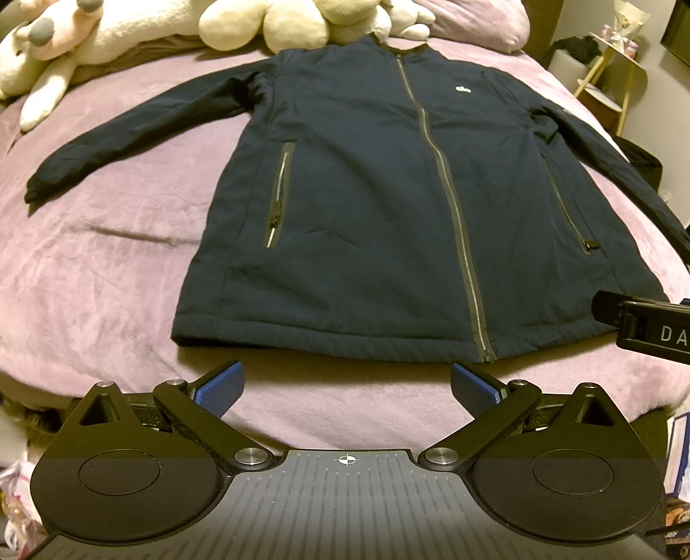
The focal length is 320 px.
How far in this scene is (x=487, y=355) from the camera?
0.794 feet

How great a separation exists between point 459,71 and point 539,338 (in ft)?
1.864

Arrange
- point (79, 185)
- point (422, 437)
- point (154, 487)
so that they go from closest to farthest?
point (154, 487) → point (422, 437) → point (79, 185)

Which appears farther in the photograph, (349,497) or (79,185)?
(79,185)

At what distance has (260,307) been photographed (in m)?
0.237

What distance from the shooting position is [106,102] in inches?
19.61

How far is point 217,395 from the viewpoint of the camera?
106 millimetres

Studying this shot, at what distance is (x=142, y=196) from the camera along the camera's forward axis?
326 mm

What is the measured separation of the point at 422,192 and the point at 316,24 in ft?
1.825

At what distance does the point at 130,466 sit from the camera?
0.048 metres

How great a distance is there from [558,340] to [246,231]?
30.6cm

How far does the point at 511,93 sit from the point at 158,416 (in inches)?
27.77

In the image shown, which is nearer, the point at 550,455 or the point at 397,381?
the point at 550,455

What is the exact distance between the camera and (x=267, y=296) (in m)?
0.243

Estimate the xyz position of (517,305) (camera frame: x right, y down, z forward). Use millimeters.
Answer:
(156, 19, 261)

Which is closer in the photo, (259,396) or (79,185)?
(259,396)

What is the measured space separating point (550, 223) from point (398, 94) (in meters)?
0.315

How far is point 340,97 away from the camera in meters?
0.423

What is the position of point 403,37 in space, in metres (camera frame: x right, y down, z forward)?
(0.163, -0.693, 0.692)

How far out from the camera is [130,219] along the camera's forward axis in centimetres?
30.7

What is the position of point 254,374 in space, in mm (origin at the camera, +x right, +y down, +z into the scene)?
(-74, 73, 249)

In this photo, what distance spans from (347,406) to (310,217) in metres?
0.169

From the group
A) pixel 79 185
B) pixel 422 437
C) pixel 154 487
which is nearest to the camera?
pixel 154 487
